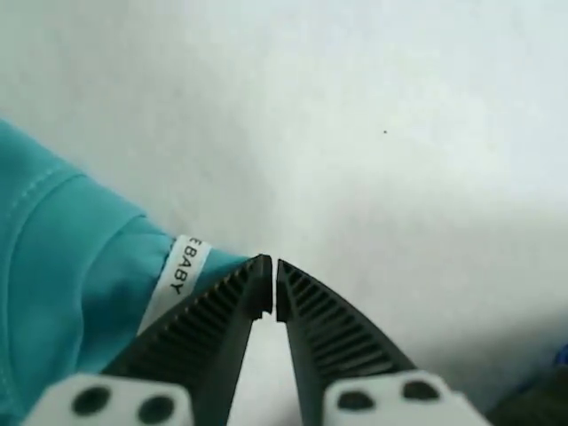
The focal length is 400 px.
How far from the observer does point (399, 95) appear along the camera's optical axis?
145mm

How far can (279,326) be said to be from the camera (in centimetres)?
14.1

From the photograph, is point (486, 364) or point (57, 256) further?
point (486, 364)

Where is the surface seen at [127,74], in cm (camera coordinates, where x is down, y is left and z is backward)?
(-4.3, 5.1, -12.5)

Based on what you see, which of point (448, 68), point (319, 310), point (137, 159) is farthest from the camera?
point (448, 68)

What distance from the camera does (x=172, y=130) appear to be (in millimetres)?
129

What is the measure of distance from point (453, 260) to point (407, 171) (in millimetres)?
39

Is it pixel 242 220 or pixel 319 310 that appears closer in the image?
pixel 319 310

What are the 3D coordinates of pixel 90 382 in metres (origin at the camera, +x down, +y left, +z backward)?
(0.032, 0.038, -0.075)

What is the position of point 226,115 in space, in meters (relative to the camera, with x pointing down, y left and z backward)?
(-0.032, 0.022, -0.132)

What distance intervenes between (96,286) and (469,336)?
136mm

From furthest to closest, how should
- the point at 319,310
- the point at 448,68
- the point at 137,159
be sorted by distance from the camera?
the point at 448,68
the point at 137,159
the point at 319,310

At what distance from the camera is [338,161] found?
14.1 centimetres

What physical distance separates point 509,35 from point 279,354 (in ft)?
0.483

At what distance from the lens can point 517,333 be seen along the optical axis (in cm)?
16.3

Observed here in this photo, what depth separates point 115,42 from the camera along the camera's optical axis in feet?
0.404

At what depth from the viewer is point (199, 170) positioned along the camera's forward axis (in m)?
0.131

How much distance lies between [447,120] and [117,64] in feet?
0.378

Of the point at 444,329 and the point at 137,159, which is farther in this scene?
the point at 444,329

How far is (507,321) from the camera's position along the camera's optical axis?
0.531 ft

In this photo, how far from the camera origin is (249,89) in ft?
0.436

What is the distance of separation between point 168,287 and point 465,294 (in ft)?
0.365
